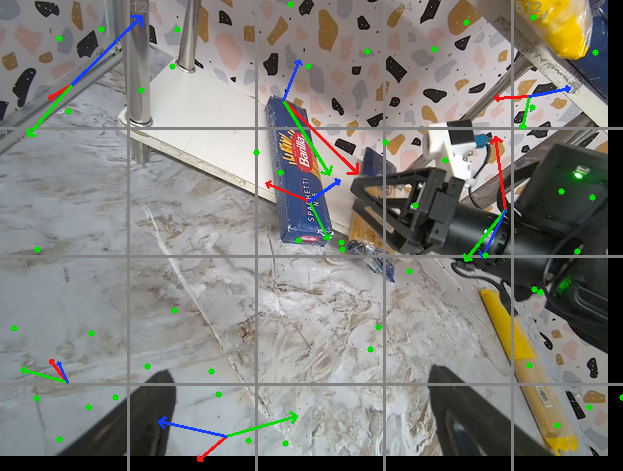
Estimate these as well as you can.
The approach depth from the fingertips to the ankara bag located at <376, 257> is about 0.271 m.
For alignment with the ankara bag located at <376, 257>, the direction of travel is right.
